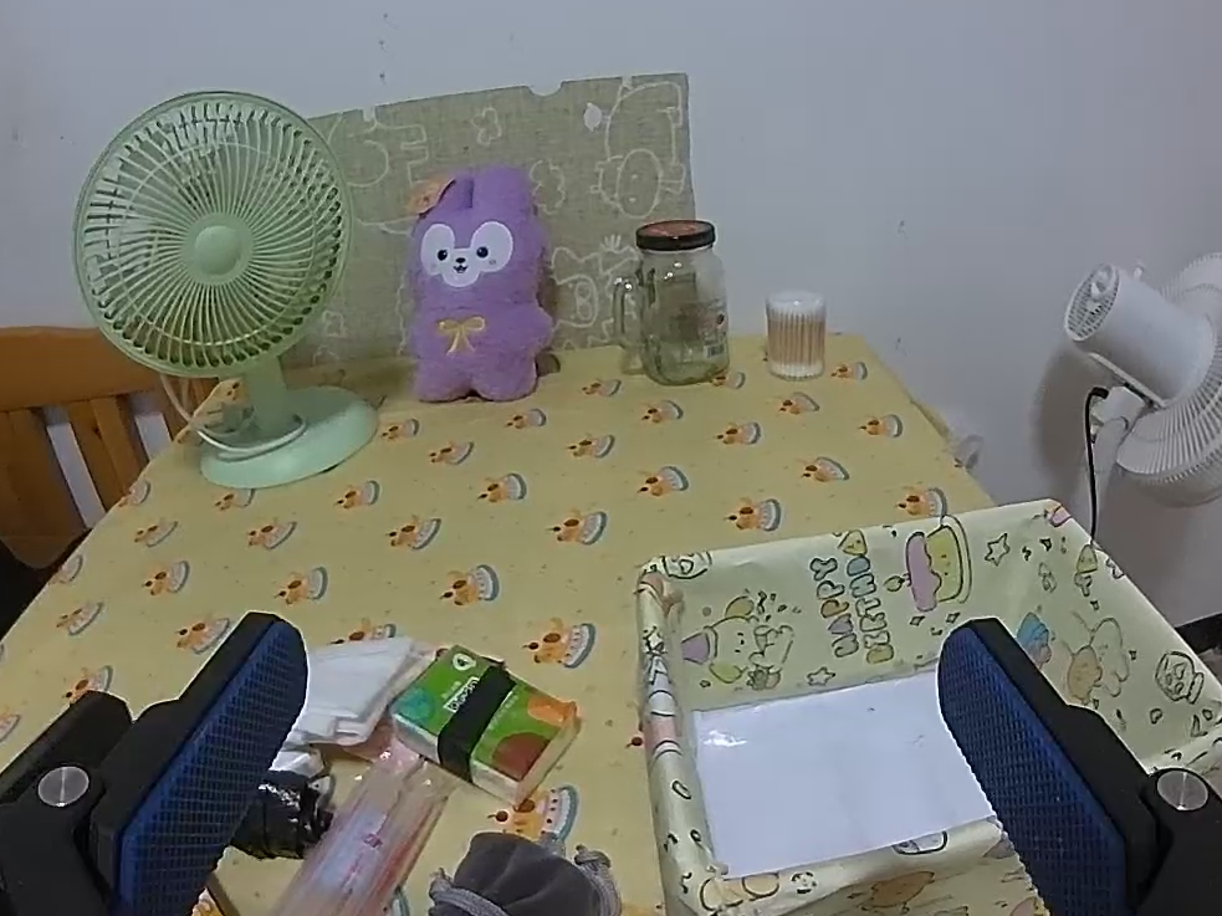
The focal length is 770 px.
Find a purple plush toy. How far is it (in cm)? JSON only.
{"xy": [477, 247], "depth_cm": 68.8}
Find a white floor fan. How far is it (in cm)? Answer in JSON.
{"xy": [1202, 354], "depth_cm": 62.6}
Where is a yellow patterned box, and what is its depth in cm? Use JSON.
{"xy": [802, 618], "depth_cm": 31.5}
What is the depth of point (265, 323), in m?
0.535
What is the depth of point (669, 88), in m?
0.711
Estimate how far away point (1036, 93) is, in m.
0.710
